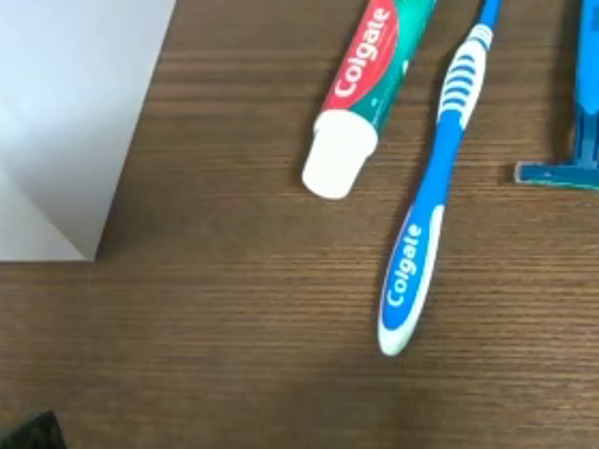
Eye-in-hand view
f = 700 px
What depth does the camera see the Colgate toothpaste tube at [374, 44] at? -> Roughly 9.7 in.
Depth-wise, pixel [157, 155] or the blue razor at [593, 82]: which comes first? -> The closer one is the blue razor at [593, 82].
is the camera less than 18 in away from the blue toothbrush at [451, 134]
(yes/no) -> Yes
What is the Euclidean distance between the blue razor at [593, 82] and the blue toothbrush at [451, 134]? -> My estimate is 2.0 in.
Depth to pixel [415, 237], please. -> I'd estimate 8.4 in.
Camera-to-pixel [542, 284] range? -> Roughly 8.1 in from the viewpoint.
